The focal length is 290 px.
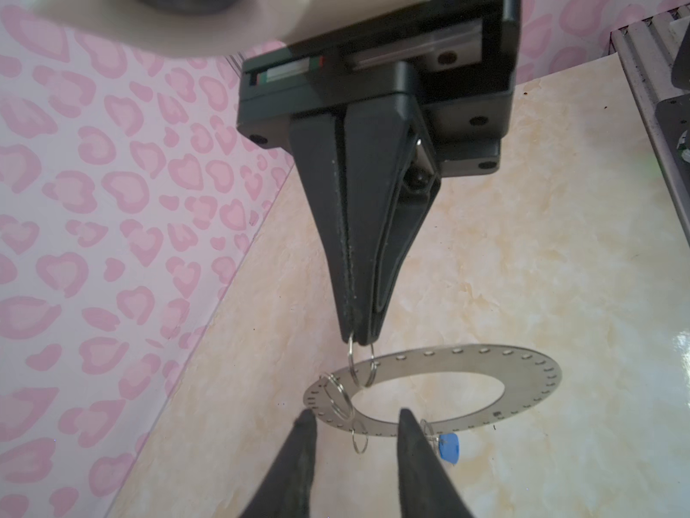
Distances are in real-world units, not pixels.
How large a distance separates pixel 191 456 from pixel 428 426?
0.37m

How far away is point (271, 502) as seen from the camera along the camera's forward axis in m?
0.06

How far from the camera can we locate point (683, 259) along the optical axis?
0.27m

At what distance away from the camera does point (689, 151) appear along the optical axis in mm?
303

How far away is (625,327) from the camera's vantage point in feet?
0.87

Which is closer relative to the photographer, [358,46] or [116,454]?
[358,46]

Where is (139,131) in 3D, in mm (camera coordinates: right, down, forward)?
(-386, -224, 557)

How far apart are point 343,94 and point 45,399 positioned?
1.987 feet

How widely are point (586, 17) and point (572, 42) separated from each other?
0.118 ft

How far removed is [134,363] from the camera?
52.6 centimetres

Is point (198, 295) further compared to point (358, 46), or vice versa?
point (198, 295)

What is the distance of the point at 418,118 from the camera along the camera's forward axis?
0.09 meters

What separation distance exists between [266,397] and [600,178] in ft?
1.73

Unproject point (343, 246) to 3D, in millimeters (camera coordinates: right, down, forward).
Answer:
(-1, -4, 102)

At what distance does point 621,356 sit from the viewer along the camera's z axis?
0.26 metres

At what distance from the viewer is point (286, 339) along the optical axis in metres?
0.47

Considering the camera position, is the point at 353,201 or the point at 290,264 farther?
the point at 290,264
